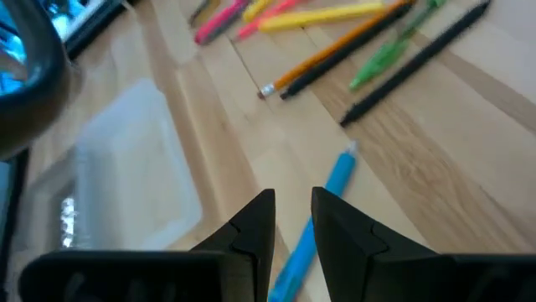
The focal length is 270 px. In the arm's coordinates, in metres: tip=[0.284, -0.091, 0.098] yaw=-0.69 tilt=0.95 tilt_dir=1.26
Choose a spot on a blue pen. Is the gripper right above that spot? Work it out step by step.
Blue pen: pixel (291, 277)
Spot straight below the gripper: (352, 245)
Gap right in the picture ~ -0.045 m
Gap up in the picture ~ -0.020 m
Picture right, in the arm's axes = (cos(yaw), sin(yaw)) = (cos(-0.69), sin(-0.69)) = (0.771, -0.637)
Picture up, in the arm's axes = (-sin(yaw), cos(yaw)) = (0.637, 0.771)
Move = gap right * picture right + gap up * picture up = -0.045 * (0.771, -0.637) + (-0.020) * (0.637, 0.771) = (-0.047, 0.013) m
Goal = tip + move = (0.284, -0.091) + (-0.047, 0.013) = (0.237, -0.078) m
Length of the move = sqrt((-0.047)**2 + 0.013**2) = 0.049 m
Lined up (within 0.02 m)? 0.049 >= 0.02, so no
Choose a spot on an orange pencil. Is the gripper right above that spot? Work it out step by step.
Orange pencil: pixel (289, 76)
Spot straight below the gripper: (352, 245)
Gap right in the picture ~ -0.035 m
Gap up in the picture ~ 0.164 m
Picture right, in the arm's axes = (cos(yaw), sin(yaw)) = (cos(-0.69), sin(-0.69)) = (0.771, -0.637)
Picture up, in the arm's axes = (-sin(yaw), cos(yaw)) = (0.637, 0.771)
Move = gap right * picture right + gap up * picture up = -0.035 * (0.771, -0.637) + 0.164 * (0.637, 0.771) = (0.077, 0.149) m
Goal = tip + move = (0.284, -0.091) + (0.077, 0.149) = (0.361, 0.058) m
Length of the move = sqrt(0.077**2 + 0.149**2) = 0.168 m
Lined up (within 0.02 m)? 0.168 >= 0.02, so no
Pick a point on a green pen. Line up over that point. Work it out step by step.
Green pen: pixel (388, 54)
Spot straight below the gripper: (352, 245)
Gap right in the picture ~ 0.056 m
Gap up in the picture ~ 0.150 m
Picture right, in the arm's axes = (cos(yaw), sin(yaw)) = (cos(-0.69), sin(-0.69)) = (0.771, -0.637)
Picture up, in the arm's axes = (-sin(yaw), cos(yaw)) = (0.637, 0.771)
Move = gap right * picture right + gap up * picture up = 0.056 * (0.771, -0.637) + 0.150 * (0.637, 0.771) = (0.139, 0.080) m
Goal = tip + move = (0.284, -0.091) + (0.139, 0.080) = (0.423, -0.011) m
Length of the move = sqrt(0.139**2 + 0.080**2) = 0.160 m
Lined up before moving (within 0.02 m)? 0.160 >= 0.02, so no
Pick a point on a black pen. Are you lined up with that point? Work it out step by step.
Black pen: pixel (471, 17)
Spot straight below the gripper: (352, 245)
Gap right in the picture ~ 0.120 m
Gap up in the picture ~ 0.160 m
Picture right, in the arm's axes = (cos(yaw), sin(yaw)) = (cos(-0.69), sin(-0.69)) = (0.771, -0.637)
Picture up, in the arm's axes = (-sin(yaw), cos(yaw)) = (0.637, 0.771)
Move = gap right * picture right + gap up * picture up = 0.120 * (0.771, -0.637) + 0.160 * (0.637, 0.771) = (0.194, 0.047) m
Goal = tip + move = (0.284, -0.091) + (0.194, 0.047) = (0.478, -0.044) m
Length of the move = sqrt(0.194**2 + 0.047**2) = 0.200 m
Lined up (within 0.02 m)? 0.200 >= 0.02, so no
